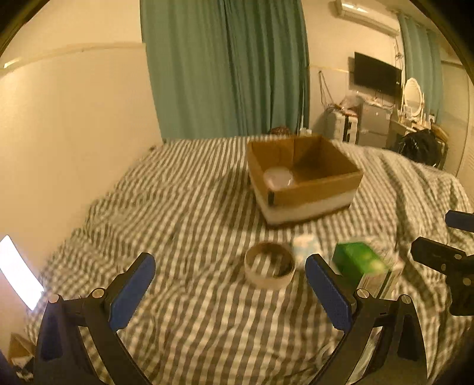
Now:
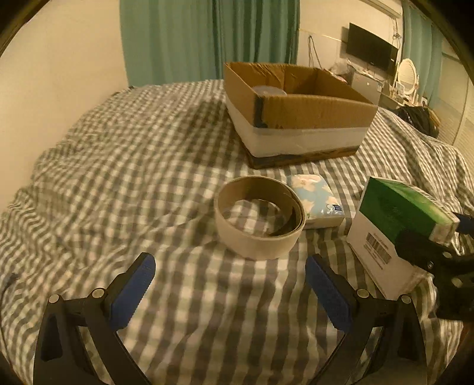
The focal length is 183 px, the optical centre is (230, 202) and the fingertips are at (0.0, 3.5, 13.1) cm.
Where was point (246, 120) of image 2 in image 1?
[263, 199]
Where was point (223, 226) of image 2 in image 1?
[248, 272]
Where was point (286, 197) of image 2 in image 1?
[287, 254]
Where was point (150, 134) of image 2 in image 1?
[193, 200]
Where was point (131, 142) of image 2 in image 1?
[178, 205]
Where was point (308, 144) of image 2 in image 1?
[306, 212]
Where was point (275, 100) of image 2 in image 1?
[281, 192]
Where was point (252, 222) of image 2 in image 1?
[266, 268]
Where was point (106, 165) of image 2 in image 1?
[162, 224]
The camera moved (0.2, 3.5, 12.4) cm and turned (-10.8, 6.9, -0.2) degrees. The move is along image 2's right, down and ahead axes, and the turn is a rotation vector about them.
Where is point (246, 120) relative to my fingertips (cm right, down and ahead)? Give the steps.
Same point in image 1: (263, 199)
Lens distortion: too large to triangulate
Depth ≈ 21.2 cm
Right of the camera ≈ 2.0 cm
Down from the camera ≈ -10.2 cm
From the fingertips = (right, down, depth) - fingertips = (2.0, -10.2, 21.2) - (0.0, 3.5, 13.1) = (2.0, -13.7, 8.1) cm
Is that point where the fingertips would close? no
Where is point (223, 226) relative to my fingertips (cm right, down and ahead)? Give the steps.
Same point in image 1: (248, 272)
Lens distortion: small
Corrected for the turn = (248, 272) rotated by (10.8, -6.9, 0.2) degrees = (225, 234)
Disparity in y = 234 - 226 = 8 px, too small to triangulate
Depth ≈ 14.5 cm
Right of the camera = (x - centre x) × depth / focal length = (223 - 230) × 14.5 / 183 = -0.6 cm
Down from the camera = (y - centre y) × depth / focal length = (226 - 202) × 14.5 / 183 = 1.9 cm
From the fingertips = (right, down, depth) - fingertips = (-0.6, 1.9, 14.5) - (0.0, 3.5, 13.1) = (-0.6, -1.6, 1.4) cm
Is that point where the fingertips would close? no
